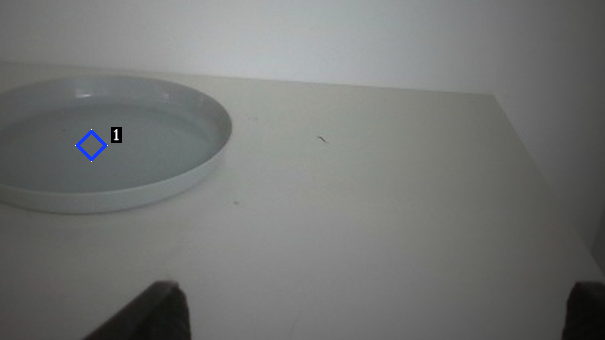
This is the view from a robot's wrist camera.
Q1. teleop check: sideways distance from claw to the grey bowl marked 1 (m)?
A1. Left: 0.193 m

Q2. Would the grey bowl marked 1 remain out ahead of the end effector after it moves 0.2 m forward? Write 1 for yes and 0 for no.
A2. 1

